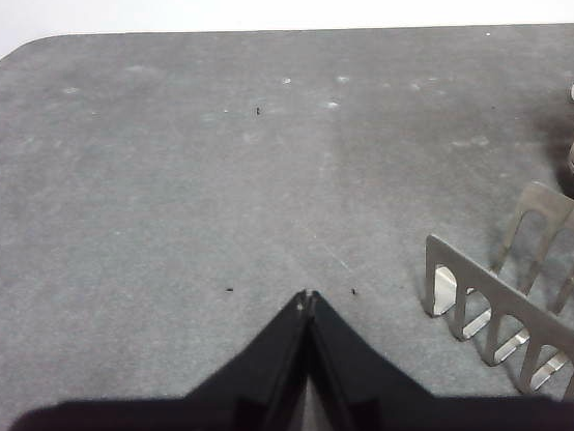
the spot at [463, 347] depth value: 9.4 in.
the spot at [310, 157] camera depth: 15.9 in.
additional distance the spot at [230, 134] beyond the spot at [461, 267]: 9.2 in.
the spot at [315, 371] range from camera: 4.3 in.
